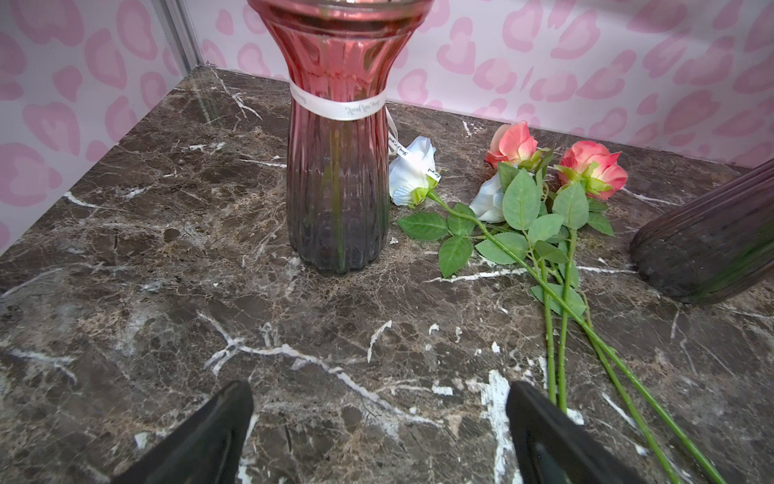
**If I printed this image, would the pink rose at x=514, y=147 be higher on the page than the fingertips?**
yes

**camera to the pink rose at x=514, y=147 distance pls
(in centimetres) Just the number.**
37.7

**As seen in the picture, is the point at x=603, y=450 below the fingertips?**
yes

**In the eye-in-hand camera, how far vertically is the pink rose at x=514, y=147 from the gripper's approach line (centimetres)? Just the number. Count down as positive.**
-2.7

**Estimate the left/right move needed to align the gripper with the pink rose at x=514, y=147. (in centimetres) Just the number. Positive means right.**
+19.0

